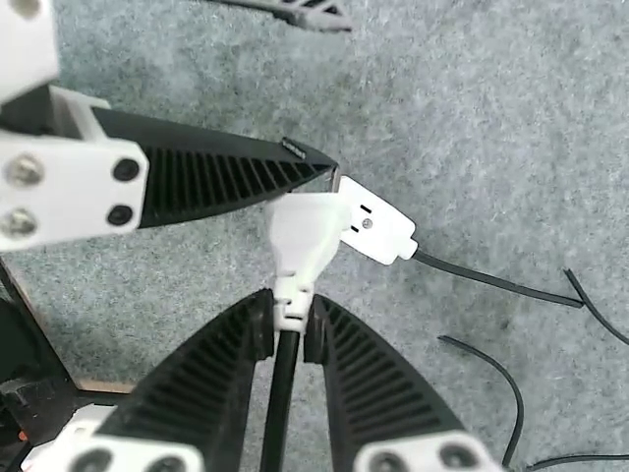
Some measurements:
depth check: pixel x=495, y=29 vs the white plug at pixel x=304, y=234, which is farther
Format: JSON Answer: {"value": "pixel x=495, y=29"}
Check: pixel x=245, y=350 nearer than 8 cm to camera? Format: JSON Answer: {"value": false}
Which sits in front relative to the camera, pixel x=243, y=126 or pixel x=513, y=447? Format: JSON Answer: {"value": "pixel x=243, y=126"}
Depth to the white socket at pixel x=378, y=228, please. Measure in cm. Format: JSON Answer: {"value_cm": 23.7}
From the camera, how far is pixel x=84, y=150, in cm? Format: JSON Answer: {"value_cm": 8.2}
What distance is there between the white plug at pixel x=304, y=234 and the white socket at pixel x=378, y=228, in cm? Format: JSON Answer: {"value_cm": 12.3}
How far from the camera would you say pixel x=6, y=89 is, in cm? Format: JSON Answer: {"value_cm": 6.8}
